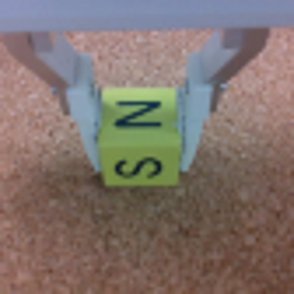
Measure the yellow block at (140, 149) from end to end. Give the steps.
Actual size ≈ 4.6 cm
Endpoints: (140, 89), (140, 183)
Apparent size = 183 − 89 = 94 px
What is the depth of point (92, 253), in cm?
15.9
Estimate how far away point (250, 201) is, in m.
0.172
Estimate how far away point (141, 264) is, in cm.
15.6
